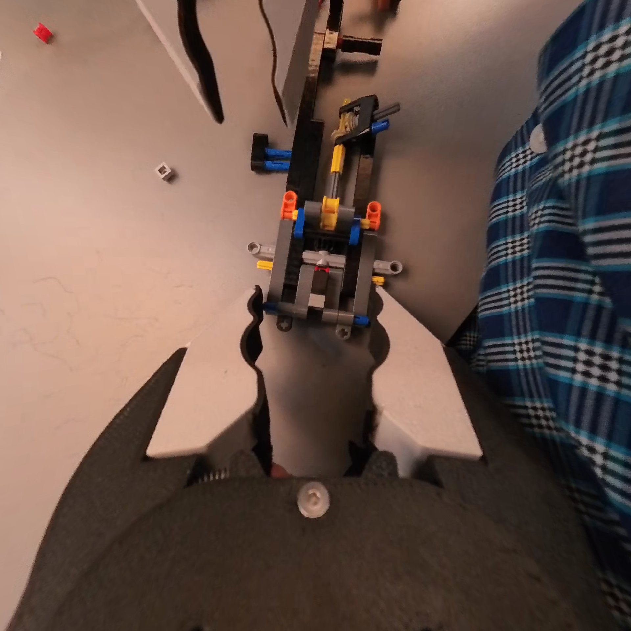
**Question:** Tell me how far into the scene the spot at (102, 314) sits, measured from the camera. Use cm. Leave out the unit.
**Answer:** 16.4

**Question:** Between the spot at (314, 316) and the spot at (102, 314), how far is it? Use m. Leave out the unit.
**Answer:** 0.133

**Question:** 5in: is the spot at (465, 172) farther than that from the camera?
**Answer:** yes

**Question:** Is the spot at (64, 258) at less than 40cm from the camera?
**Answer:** yes

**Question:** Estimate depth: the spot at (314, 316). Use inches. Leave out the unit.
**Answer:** 5.8

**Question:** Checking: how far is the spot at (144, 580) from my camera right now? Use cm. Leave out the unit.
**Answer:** 4.0

